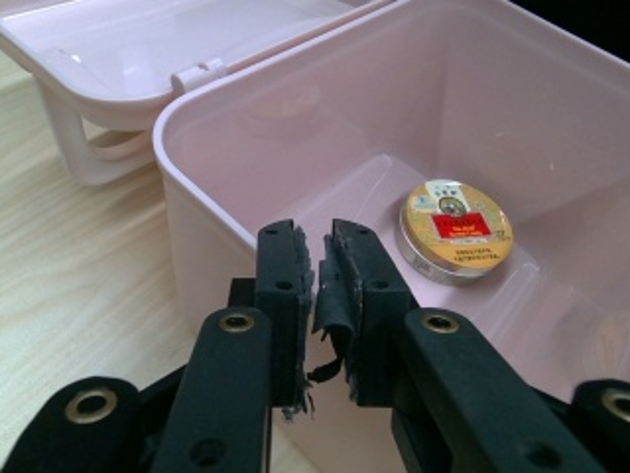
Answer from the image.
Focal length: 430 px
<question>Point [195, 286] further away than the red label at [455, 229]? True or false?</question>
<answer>False</answer>
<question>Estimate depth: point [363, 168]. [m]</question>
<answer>Roughly 0.323 m.</answer>
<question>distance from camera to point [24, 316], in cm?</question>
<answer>Looks like 20.9 cm.</answer>
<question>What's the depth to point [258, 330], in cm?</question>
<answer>Around 7.1 cm.</answer>
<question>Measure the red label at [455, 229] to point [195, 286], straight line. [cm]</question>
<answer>Somewhere around 17.1 cm.</answer>
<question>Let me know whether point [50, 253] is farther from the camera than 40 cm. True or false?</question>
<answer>False</answer>
